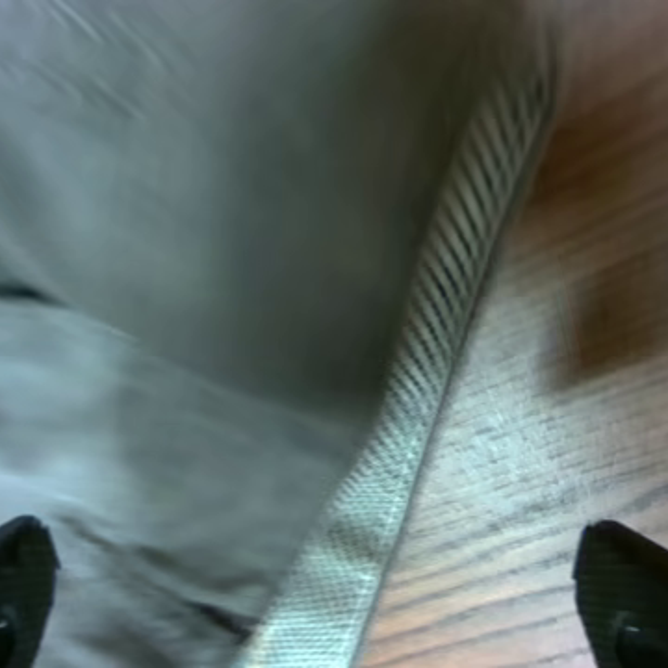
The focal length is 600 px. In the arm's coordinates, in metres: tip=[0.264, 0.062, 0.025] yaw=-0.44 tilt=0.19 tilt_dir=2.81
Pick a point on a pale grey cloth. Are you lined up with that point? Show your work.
Pale grey cloth: pixel (160, 160)
Spot straight below the gripper: (345, 427)
Offset right in the picture ≈ -0.035 m
Offset up in the picture ≈ 0.053 m
Picture right, in the arm's axes = (cos(yaw), sin(yaw)) = (cos(-0.44), sin(-0.44)) = (0.905, -0.426)
Picture up, in the arm's axes = (-sin(yaw), cos(yaw)) = (0.426, 0.905)
Move = offset right · picture right + offset up · picture up = -0.035 · (0.905, -0.426) + 0.053 · (0.426, 0.905) = (-0.009, 0.063) m
Goal = tip + move = (0.264, 0.062) + (-0.009, 0.063) = (0.255, 0.125) m
Length of the move = √((-0.009)² + 0.063²) = 0.064 m
Lined up (within 0.02 m)? 0.064 ≥ 0.02, so no
